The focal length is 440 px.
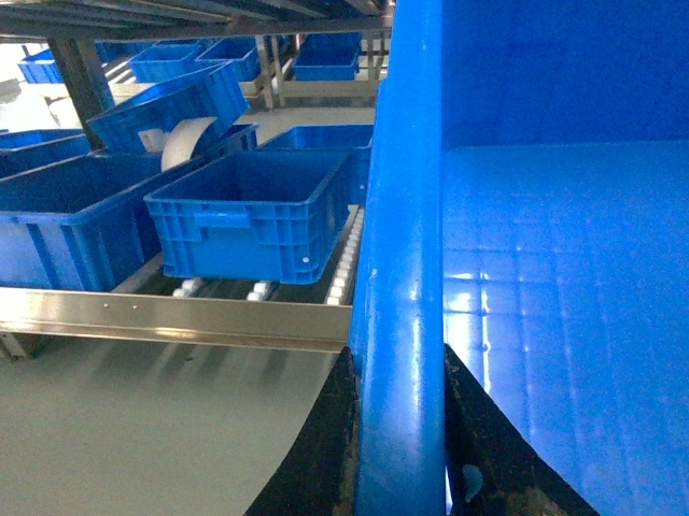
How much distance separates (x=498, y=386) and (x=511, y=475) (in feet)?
0.56

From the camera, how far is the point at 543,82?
0.26 meters

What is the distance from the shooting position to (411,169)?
106 millimetres

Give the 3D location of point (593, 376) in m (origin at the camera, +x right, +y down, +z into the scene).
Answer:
(0.123, 0.056, 0.224)

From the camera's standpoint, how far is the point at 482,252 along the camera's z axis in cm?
27.1

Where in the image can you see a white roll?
[184,141]

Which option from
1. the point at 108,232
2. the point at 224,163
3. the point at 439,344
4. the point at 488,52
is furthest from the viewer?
the point at 224,163

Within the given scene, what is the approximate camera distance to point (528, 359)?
0.762ft

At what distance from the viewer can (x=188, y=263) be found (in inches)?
32.09

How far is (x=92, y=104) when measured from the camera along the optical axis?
113.4 centimetres

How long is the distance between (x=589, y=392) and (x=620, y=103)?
181 millimetres

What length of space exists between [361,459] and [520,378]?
17.4 cm

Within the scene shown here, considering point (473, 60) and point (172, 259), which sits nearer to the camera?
point (473, 60)

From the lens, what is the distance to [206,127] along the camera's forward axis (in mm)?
1060

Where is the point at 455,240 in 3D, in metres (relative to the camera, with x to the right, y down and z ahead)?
(0.064, -0.018, 0.278)

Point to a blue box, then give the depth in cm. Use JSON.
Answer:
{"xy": [249, 220], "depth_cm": 73.0}

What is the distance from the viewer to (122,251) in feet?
2.62

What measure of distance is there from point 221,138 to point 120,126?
236 mm

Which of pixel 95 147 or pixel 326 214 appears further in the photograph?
pixel 95 147
